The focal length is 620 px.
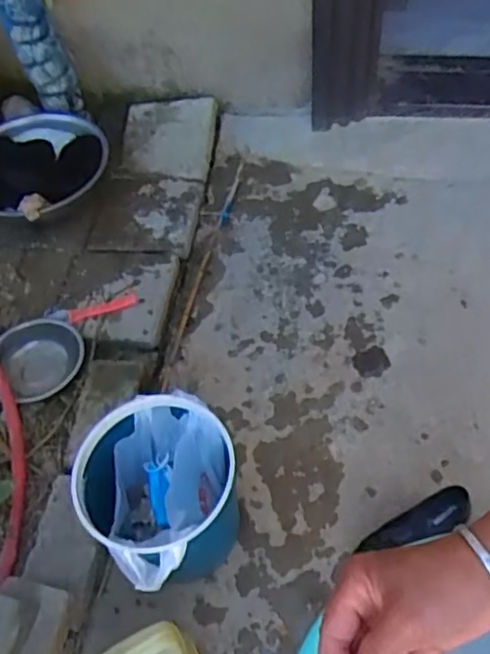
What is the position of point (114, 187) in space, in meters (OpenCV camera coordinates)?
(-0.332, -0.355, 1.585)

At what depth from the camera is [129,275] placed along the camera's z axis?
1.399 meters

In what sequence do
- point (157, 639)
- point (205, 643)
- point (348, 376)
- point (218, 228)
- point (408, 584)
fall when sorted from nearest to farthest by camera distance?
1. point (408, 584)
2. point (157, 639)
3. point (205, 643)
4. point (348, 376)
5. point (218, 228)

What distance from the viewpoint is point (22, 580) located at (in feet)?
3.211

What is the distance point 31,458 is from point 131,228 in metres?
0.595

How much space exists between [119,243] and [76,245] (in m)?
0.108

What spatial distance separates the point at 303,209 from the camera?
1.529 metres

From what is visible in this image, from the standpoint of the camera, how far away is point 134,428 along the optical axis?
1.007 m

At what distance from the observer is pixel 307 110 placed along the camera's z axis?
1649mm

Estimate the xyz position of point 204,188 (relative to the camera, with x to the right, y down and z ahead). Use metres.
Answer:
(-0.103, -0.351, 1.575)

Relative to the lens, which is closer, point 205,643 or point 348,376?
point 205,643

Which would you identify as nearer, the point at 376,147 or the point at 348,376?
the point at 348,376

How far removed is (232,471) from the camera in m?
0.940

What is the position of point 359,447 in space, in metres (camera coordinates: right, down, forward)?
(0.216, 0.227, 1.174)

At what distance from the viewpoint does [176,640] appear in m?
0.850

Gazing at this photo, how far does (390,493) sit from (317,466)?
0.456 ft

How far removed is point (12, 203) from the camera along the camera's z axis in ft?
4.741

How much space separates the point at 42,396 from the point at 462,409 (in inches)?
32.23

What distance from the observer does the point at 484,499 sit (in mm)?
1081

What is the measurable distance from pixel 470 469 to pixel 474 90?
100.5 cm

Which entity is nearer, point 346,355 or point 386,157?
point 346,355

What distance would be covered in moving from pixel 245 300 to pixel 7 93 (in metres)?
0.873

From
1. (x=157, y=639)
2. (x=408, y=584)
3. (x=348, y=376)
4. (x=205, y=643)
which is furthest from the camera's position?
(x=348, y=376)
